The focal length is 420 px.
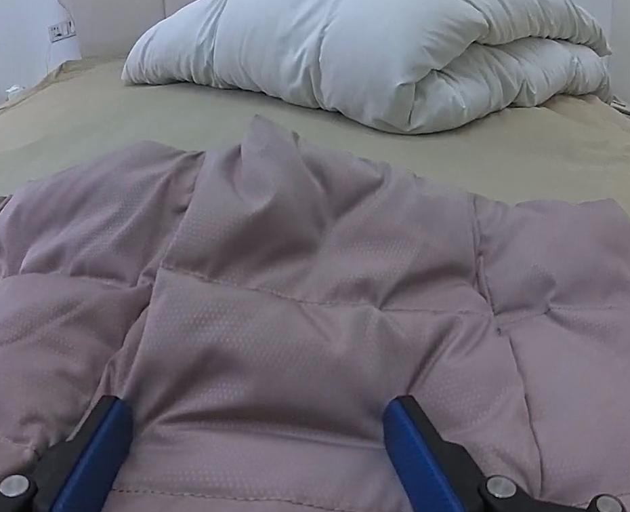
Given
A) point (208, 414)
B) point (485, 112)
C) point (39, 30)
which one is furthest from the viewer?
point (39, 30)

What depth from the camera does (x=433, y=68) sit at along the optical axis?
17.06 inches

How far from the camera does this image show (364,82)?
45.2 cm

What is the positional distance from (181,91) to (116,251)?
2.424 ft

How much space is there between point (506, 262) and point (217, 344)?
116 millimetres

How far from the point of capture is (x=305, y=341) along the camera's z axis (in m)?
0.114

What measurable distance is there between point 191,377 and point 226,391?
11 mm

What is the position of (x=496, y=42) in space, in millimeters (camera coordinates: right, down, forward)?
(276, -315, 515)

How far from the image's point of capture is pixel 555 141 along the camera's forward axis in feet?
1.532

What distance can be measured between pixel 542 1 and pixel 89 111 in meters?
0.903

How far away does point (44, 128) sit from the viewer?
2.240 ft

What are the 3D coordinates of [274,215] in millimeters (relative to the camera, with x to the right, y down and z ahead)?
(-13, -14, 139)

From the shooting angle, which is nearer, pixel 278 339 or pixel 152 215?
pixel 278 339

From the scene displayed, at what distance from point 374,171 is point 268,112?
457 mm

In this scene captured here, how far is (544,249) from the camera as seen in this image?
156 mm

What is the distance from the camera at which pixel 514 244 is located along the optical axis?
0.161m

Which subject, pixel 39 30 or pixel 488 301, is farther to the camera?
pixel 39 30

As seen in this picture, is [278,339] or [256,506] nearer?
[256,506]

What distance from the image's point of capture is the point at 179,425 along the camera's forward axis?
0.102 metres

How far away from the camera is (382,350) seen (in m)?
0.119

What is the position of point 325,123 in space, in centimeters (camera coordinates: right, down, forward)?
(1.7, -17.2, 52.1)

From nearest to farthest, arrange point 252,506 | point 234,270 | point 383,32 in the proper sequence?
point 252,506 < point 234,270 < point 383,32
